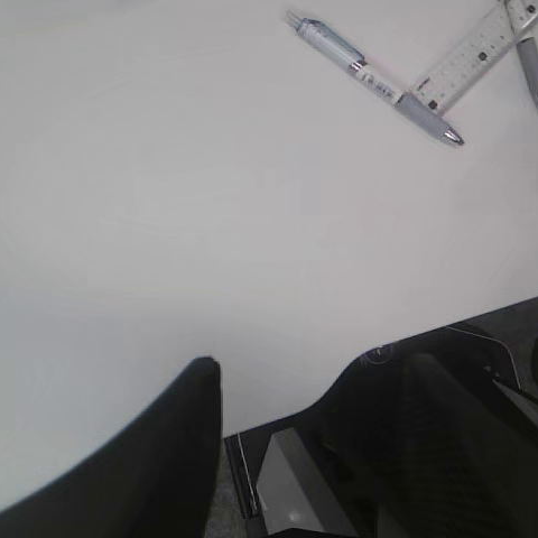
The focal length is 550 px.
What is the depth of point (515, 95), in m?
0.402
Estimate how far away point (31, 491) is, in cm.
32.8
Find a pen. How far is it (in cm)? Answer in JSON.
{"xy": [314, 33], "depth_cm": 36.9}
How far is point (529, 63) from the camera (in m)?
0.398
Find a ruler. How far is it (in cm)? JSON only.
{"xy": [512, 19], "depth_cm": 39.7}
